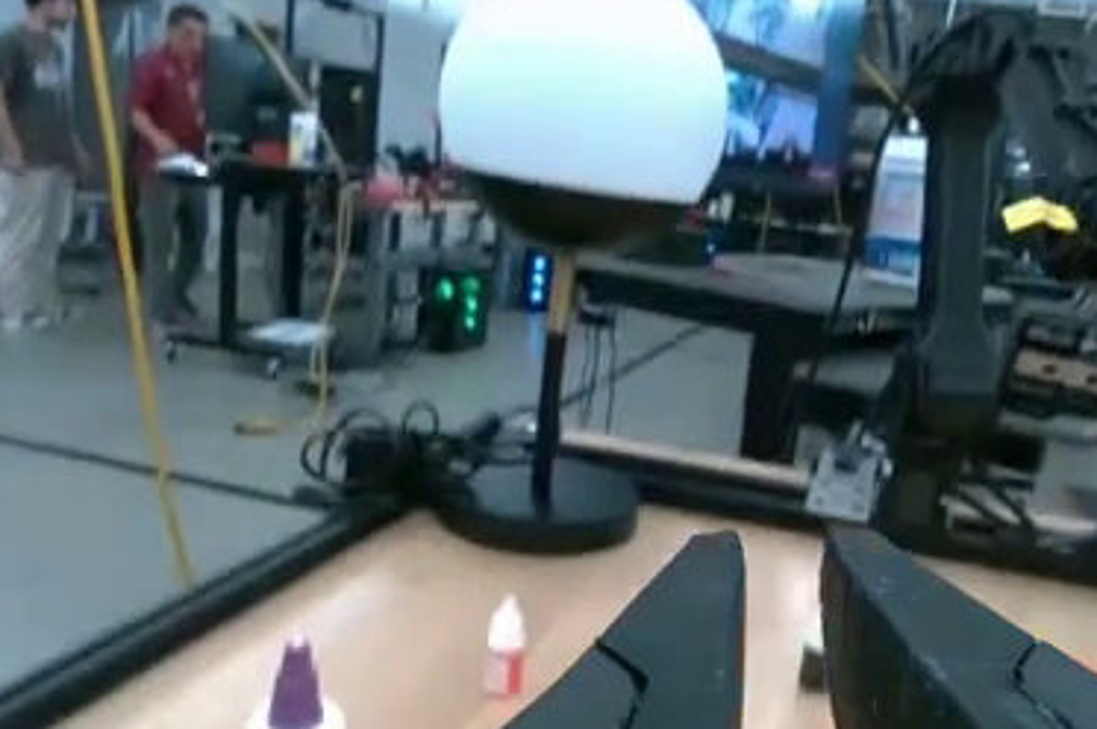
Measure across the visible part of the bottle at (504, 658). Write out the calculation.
Real size ≈ 5.3 cm
Edge pixels: (501, 698), (510, 595)
Size in the image = √((510 − 501)² + (698 − 595)²) = 103 px
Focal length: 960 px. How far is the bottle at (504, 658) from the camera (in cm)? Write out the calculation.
Depth = focal length × real size / size in the image = 960 × 5.3 / 103 = 49.4 cm
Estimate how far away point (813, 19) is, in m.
1.62
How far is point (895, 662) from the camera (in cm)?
7.8
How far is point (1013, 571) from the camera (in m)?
0.74
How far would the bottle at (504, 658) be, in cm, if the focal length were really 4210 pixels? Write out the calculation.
Depth = focal length × real size / size in the image = 4210 × 5.3 / 103 = 216.6 cm
